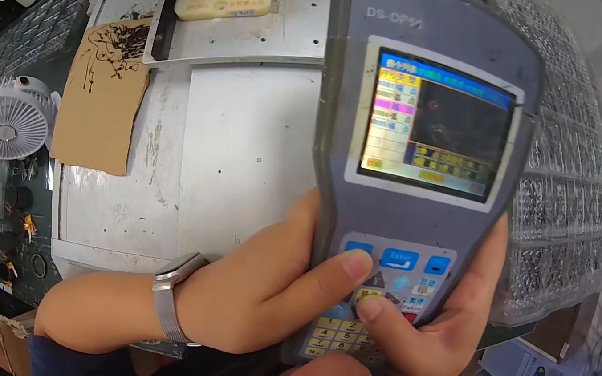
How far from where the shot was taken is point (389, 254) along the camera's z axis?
4.89 inches

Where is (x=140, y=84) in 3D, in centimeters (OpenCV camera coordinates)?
(-14.2, -9.7, 20.5)

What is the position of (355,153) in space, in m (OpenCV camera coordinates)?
(0.022, -0.014, 0.107)

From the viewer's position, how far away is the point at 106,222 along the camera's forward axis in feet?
0.666

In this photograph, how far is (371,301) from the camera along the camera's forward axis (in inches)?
5.14

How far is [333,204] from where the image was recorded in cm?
11.8

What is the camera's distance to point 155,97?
21.3cm

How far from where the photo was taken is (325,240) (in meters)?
0.125

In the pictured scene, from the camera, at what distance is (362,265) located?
12.0 centimetres

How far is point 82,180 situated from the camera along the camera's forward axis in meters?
0.203

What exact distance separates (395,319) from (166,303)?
0.403 feet

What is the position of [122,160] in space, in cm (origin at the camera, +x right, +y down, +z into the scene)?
(-15.6, -2.5, 20.4)

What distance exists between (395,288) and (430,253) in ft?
0.088

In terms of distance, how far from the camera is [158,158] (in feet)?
0.693
